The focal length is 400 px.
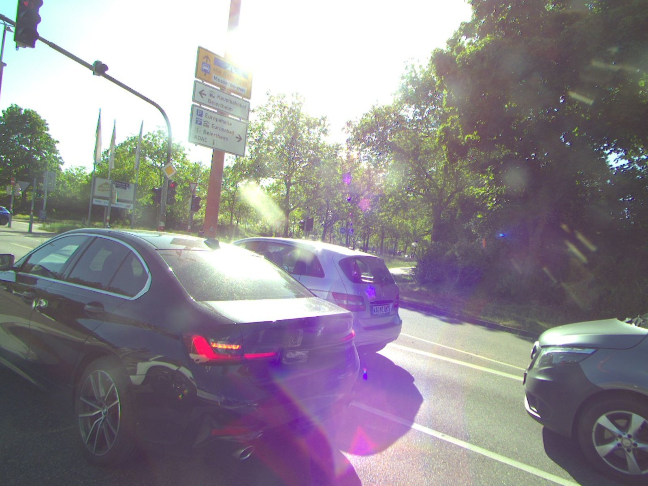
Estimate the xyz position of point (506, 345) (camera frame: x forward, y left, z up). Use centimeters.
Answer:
(851, -403, -218)

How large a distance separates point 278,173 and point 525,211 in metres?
25.4

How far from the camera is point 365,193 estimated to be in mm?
32353

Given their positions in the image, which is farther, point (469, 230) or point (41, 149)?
point (41, 149)

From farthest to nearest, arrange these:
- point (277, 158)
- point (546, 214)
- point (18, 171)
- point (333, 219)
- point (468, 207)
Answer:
point (18, 171), point (333, 219), point (277, 158), point (468, 207), point (546, 214)

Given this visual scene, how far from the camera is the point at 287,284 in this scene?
3.51 m

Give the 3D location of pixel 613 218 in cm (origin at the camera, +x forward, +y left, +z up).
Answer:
(1410, -1071, 90)

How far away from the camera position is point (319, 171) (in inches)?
1385

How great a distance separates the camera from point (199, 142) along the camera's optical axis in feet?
42.7

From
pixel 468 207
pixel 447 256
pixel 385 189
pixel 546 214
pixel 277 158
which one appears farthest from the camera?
pixel 277 158

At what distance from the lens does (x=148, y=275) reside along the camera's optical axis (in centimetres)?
292

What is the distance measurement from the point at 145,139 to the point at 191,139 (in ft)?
103

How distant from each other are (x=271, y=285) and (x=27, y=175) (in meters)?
67.8

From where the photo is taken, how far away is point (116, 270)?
296 centimetres

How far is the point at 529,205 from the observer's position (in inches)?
501

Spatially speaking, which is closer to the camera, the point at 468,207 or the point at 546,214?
the point at 546,214

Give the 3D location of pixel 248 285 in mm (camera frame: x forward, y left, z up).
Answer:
(3026, 556, -308)

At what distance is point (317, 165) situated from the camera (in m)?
33.8

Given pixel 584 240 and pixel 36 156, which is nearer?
pixel 584 240

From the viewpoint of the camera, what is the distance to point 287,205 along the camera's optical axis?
35.8 m

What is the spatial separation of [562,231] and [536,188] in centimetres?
655

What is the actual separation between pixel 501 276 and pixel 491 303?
186 centimetres

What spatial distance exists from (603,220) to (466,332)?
8.88 meters
